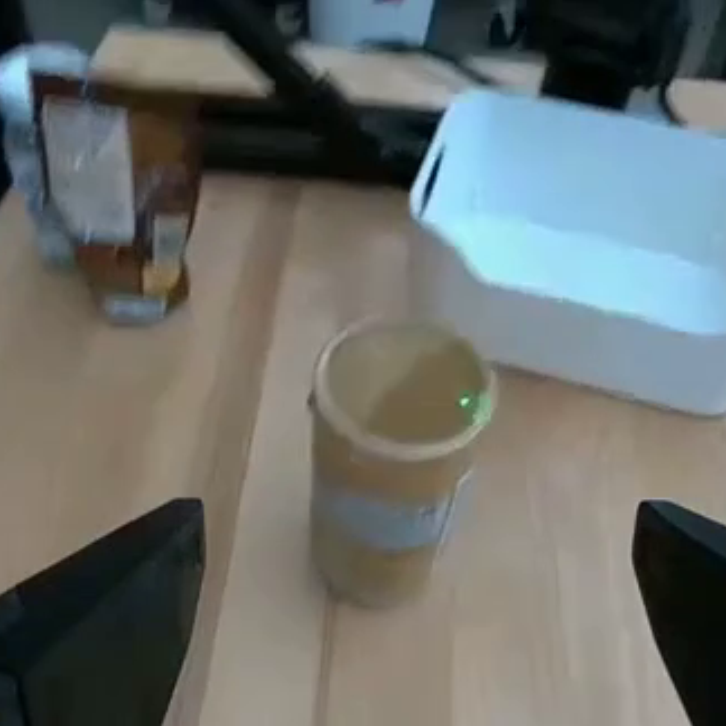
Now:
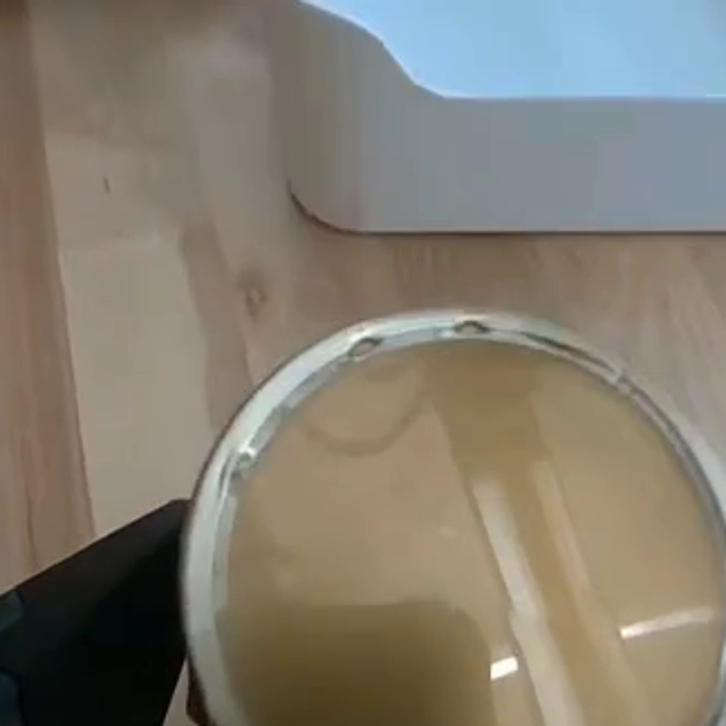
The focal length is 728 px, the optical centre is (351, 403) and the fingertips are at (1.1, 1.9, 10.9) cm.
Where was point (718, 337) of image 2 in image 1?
[629, 459]
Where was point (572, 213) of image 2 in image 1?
[554, 364]
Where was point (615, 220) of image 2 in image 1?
[581, 376]
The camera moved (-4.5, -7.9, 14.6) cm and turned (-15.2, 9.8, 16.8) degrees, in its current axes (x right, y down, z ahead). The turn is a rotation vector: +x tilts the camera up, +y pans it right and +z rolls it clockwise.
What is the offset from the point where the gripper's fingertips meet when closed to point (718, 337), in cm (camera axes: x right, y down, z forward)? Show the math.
In image 1: (629, 459)
Lens distortion: small
Corrected for the turn = (629, 459) rotated by (15.2, -9.8, -16.8) degrees = (477, 204)
Shift in x = 477 - 718 = -241 px
Pixels from centre = 477 - 351 = 126 px
Depth = (focal length · move right - pixels from centre · move ahead) / shift = (728 · (-4.5) - 126 · 14.6) / (-241) = (-3276 - 1839.6) / (-241) = -5115.6 / (-241) = 21.2 cm
Right of the camera = (x - centre x) · depth / focal length = (718 - 351) · 21.2 / 728 = 10.7 cm
Down from the camera = (y - centre y) · depth / focal length = (337 - 403) · 21.2 / 728 = -1.9 cm
Offset = (right, down, depth) - fingertips = (10.7, -1.9, 21.2) - (1.1, 1.9, 10.9) = (9.6, -3.8, 10.3) cm
Between the fingers? no
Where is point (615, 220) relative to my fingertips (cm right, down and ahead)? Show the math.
In image 1: (581, 376)
Lens distortion: small
Corrected for the turn = (581, 376) rotated by (15.2, -9.8, -16.8) degrees = (414, 133)
Shift in x = 414 - 615 = -201 px
Pixels from centre = 414 - 351 = 63 px
Depth = (focal length · move right - pixels from centre · move ahead) / shift = (728 · (-4.5) - 63 · 14.6) / (-201) = (-3276 - 919.8) / (-201) = -4195.8 / (-201) = 20.9 cm
Right of the camera = (x - centre x) · depth / focal length = (615 - 351) · 20.9 / 728 = 7.6 cm
Down from the camera = (y - centre y) · depth / focal length = (220 - 403) · 20.9 / 728 = -5.3 cm
Offset = (right, down, depth) - fingertips = (7.6, -5.3, 20.9) - (1.1, 1.9, 10.9) = (6.5, -7.2, 10.0) cm
Between the fingers? no
